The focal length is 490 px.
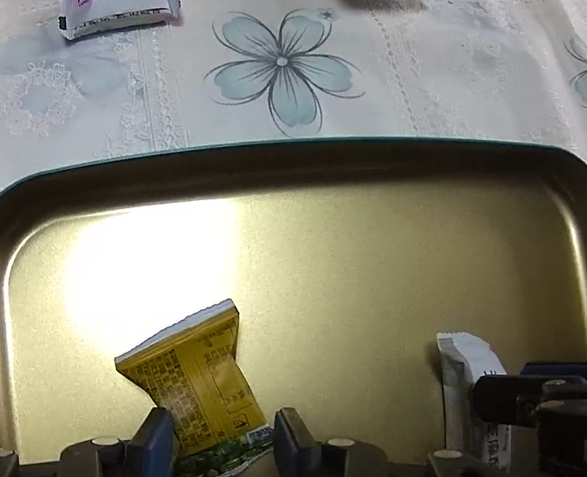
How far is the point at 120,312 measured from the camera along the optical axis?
19.5cm

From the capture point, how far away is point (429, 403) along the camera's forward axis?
0.694 feet

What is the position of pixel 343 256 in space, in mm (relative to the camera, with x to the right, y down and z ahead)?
(23, 8, 219)

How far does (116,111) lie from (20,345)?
0.119m

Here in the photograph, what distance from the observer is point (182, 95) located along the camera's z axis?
0.230 metres

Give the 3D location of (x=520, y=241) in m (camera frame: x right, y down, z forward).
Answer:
(0.120, -0.002, 0.240)

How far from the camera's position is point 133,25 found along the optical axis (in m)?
0.234

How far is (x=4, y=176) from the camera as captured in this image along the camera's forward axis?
0.201 meters

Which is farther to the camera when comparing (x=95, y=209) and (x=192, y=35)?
(x=192, y=35)

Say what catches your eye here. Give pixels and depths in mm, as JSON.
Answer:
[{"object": "gold tray", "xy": [287, 150], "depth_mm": 198}, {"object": "white hawthorn strip packet", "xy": [120, 6], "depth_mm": 224}, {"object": "yellow snack packet", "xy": [195, 383], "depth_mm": 168}]

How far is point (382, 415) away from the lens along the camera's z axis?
206mm

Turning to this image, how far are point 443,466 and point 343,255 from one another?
13.7cm

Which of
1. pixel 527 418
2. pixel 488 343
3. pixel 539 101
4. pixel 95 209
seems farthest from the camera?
pixel 539 101

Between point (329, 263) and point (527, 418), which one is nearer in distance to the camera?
point (527, 418)

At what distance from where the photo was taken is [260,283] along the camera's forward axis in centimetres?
20.9

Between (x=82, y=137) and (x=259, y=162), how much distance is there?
0.087 m

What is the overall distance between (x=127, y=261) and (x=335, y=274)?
90 mm

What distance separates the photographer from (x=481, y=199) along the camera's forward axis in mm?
240
